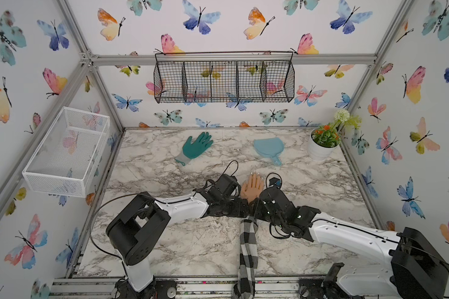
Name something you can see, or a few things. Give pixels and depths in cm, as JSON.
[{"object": "green grey work glove", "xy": [191, 150], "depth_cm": 113.5}, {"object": "white plant pot", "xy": [324, 144], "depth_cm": 103.1}, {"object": "artificial green flowering plant", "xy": [322, 135], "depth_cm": 97.1}]
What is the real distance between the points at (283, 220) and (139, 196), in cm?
40.1
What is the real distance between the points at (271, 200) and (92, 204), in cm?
79.9
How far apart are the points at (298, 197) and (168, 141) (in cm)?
67.8
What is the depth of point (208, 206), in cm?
65.1
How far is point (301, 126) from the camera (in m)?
1.275
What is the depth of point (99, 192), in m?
1.053
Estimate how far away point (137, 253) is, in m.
0.465
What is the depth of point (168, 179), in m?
1.038
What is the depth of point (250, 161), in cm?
110.4
